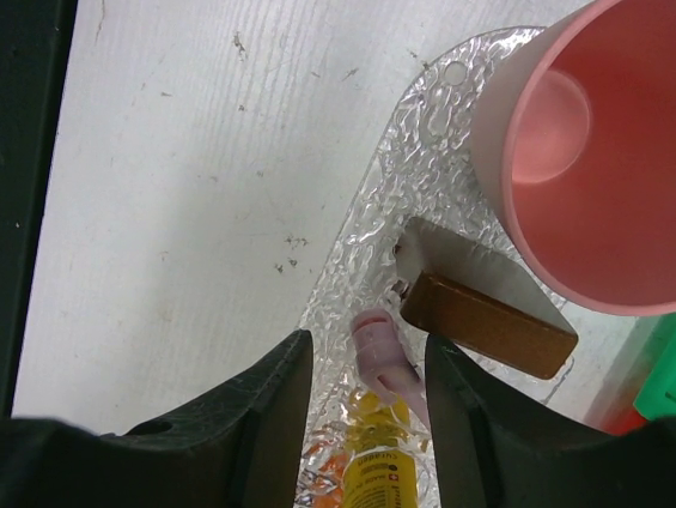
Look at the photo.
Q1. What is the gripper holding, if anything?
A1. Nothing, as far as can be seen

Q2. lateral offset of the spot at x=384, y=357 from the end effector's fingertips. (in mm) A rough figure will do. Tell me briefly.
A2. Close to 6 mm to the right.

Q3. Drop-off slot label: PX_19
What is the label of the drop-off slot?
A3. PX_19

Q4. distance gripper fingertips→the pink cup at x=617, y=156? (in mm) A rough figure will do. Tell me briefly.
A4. Around 126 mm to the pink cup at x=617, y=156.

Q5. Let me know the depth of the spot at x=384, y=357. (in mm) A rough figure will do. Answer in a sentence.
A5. I'd estimate 142 mm.

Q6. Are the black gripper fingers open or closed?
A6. Open

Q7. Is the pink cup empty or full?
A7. The pink cup looks empty.

